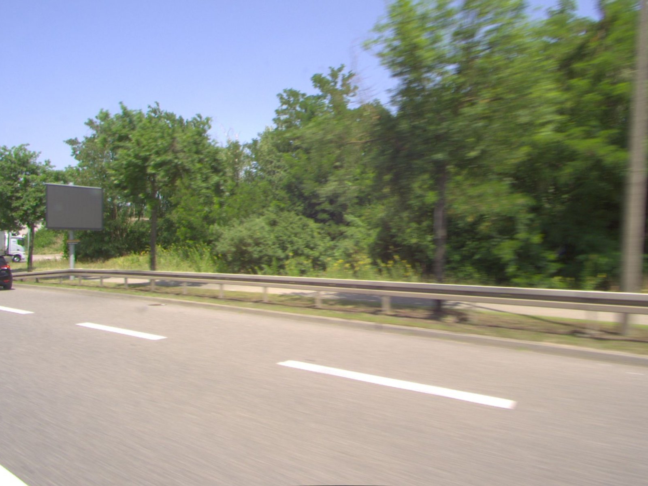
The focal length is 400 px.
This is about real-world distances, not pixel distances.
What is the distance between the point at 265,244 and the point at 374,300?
883 cm

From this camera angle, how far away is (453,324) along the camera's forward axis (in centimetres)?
767

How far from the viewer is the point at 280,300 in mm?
11894

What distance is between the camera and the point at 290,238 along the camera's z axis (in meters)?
19.7

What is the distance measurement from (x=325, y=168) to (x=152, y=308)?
11.3 metres

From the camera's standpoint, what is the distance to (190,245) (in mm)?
29797

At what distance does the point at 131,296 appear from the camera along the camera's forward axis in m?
14.2

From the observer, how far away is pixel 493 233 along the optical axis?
12.5 metres

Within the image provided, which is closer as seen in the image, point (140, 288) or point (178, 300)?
point (178, 300)

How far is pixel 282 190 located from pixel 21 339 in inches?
727

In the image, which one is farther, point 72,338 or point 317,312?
point 317,312

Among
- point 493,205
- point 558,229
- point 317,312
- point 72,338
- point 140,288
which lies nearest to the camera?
point 72,338

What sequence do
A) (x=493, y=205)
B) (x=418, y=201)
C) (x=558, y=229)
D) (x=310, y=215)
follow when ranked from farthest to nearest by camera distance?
(x=310, y=215) > (x=418, y=201) > (x=558, y=229) > (x=493, y=205)

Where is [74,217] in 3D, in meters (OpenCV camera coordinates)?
(-12.65, -1.25, 20.80)

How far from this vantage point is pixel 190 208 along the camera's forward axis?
28229 millimetres

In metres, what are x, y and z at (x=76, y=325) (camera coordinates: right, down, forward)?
(-5.30, 1.71, 8.74)

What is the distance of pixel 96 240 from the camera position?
130ft

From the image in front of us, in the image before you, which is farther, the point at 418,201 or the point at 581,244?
the point at 418,201

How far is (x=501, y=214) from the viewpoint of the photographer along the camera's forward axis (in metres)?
12.7

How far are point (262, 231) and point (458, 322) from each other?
12929 millimetres

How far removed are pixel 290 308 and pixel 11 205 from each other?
794 inches

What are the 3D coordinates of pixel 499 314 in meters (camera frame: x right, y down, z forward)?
(3.88, 1.52, 8.60)

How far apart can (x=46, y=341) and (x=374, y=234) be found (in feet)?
45.1
